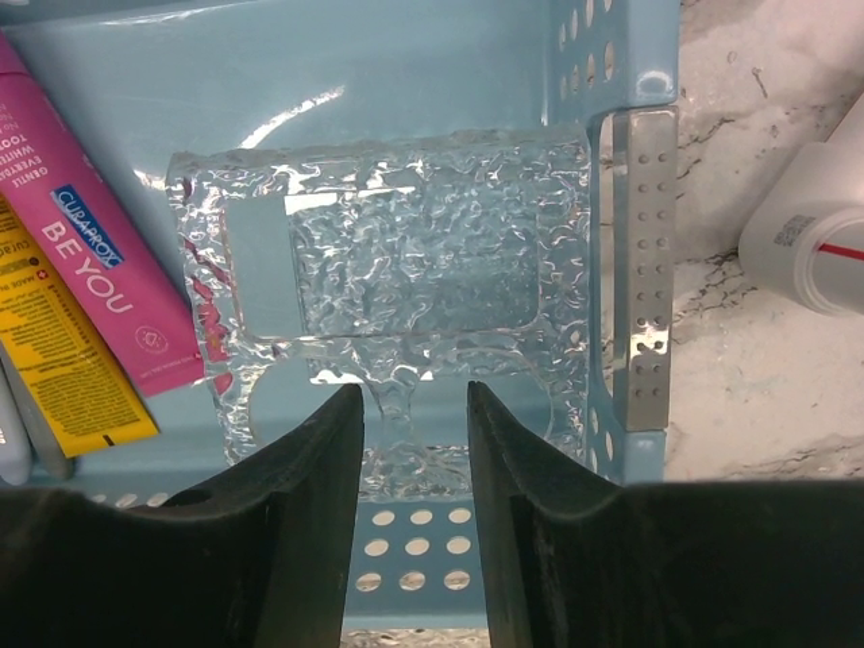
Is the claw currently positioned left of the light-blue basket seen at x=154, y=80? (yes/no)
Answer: No.
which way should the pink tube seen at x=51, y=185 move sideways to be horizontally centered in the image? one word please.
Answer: Right.
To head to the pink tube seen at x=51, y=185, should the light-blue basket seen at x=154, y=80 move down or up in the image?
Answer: Down.
